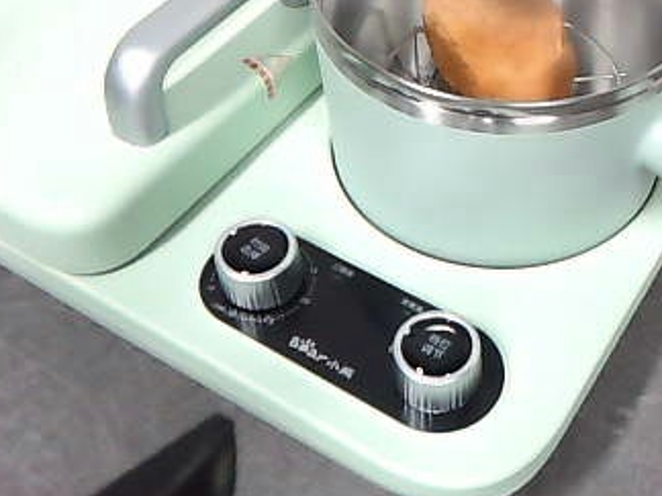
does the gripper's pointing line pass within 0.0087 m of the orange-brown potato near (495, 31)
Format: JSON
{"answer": false}
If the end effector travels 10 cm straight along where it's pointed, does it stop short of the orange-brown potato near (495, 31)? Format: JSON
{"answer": true}
